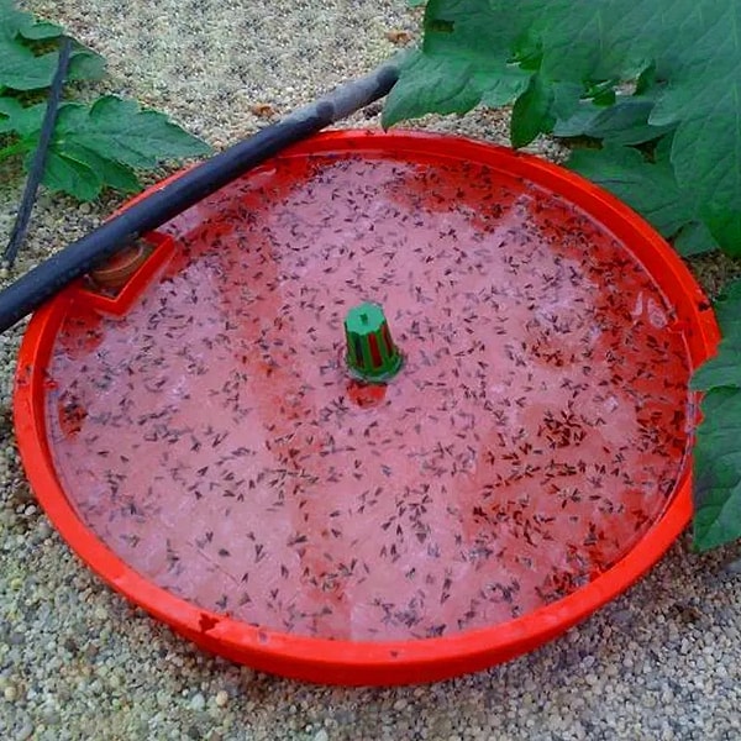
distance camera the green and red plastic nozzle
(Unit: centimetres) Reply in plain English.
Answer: The depth is 100.3 cm.
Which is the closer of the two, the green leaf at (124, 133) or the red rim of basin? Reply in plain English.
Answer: The red rim of basin, by the look of it.
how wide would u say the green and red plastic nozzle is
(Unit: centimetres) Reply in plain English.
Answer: About 2.8 cm.
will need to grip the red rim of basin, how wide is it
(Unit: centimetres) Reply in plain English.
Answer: 36.0 cm or so.
